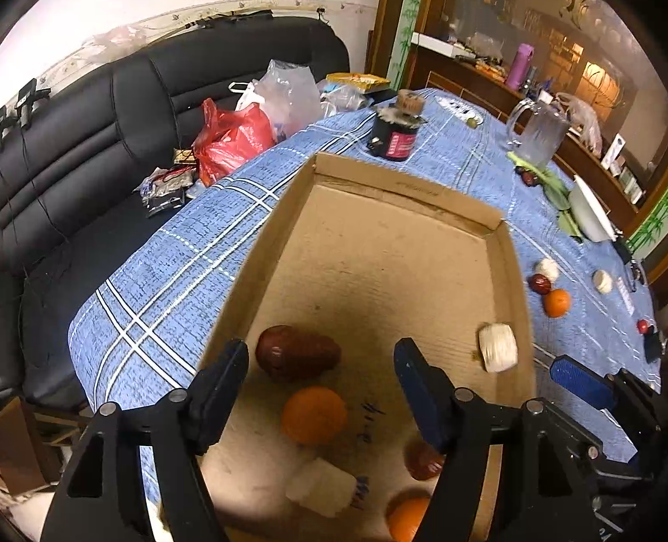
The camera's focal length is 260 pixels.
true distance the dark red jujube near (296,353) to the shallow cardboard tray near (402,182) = 182 mm
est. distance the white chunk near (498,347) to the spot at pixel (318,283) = 142 mm
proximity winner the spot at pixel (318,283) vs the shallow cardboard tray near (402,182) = the spot at pixel (318,283)
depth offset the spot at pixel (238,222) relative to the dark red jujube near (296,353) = 70 mm
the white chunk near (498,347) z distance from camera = 158 mm
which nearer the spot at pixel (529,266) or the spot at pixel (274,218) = the spot at pixel (274,218)
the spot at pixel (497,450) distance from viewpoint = 132 mm
